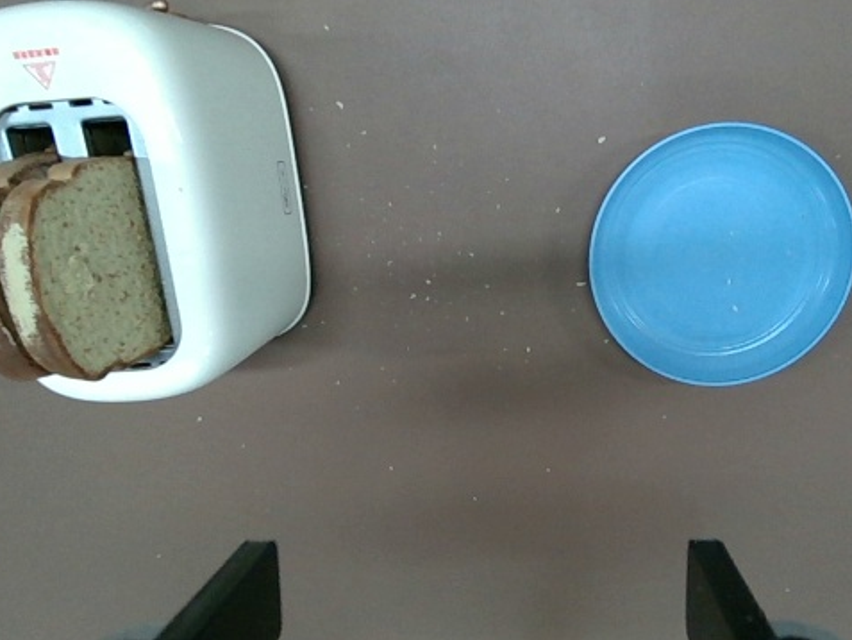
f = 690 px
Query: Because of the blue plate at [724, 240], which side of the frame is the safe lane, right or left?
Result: Left.
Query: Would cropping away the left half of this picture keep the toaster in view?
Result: No.
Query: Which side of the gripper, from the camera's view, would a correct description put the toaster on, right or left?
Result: Left.
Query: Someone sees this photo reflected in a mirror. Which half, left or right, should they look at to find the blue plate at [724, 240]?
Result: Left.
